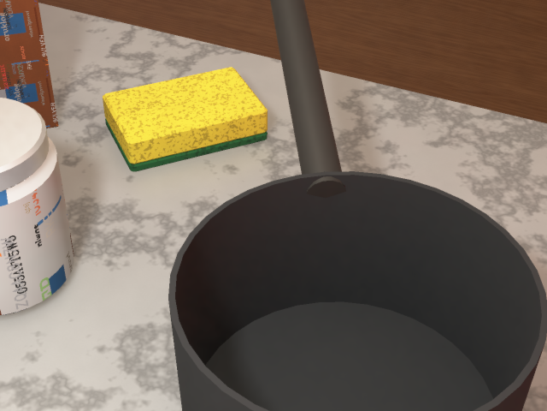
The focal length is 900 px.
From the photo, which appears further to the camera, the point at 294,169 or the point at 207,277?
the point at 294,169

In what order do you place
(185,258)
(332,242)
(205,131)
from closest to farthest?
(185,258), (332,242), (205,131)

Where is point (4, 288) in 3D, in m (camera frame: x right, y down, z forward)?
(-0.150, 0.046, 0.503)

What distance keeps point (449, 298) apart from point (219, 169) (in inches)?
8.23

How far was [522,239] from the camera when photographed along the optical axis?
1.902ft

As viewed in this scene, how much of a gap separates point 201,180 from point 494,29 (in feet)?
6.557

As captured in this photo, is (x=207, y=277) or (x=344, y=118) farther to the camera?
(x=344, y=118)

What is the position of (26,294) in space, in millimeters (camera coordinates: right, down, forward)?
(-140, 50, 512)

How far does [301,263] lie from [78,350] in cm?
13.3

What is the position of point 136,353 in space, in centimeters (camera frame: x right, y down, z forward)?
(-7.6, 8.2, 50.1)

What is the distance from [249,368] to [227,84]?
256 millimetres

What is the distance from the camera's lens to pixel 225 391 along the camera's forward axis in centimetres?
36.0

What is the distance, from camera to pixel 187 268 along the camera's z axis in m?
0.432

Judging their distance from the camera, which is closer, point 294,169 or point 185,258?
point 185,258

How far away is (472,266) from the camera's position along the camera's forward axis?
18.39 inches

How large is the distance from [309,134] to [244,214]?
2.48 inches

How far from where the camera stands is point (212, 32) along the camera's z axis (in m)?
2.421

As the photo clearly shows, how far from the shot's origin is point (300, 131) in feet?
1.640

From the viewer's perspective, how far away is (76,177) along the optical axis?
624 millimetres

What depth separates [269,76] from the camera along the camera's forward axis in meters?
0.732

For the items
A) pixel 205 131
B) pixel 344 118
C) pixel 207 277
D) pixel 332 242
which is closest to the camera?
pixel 207 277

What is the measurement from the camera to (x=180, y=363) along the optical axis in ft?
1.300

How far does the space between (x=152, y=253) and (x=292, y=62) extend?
14.7 centimetres
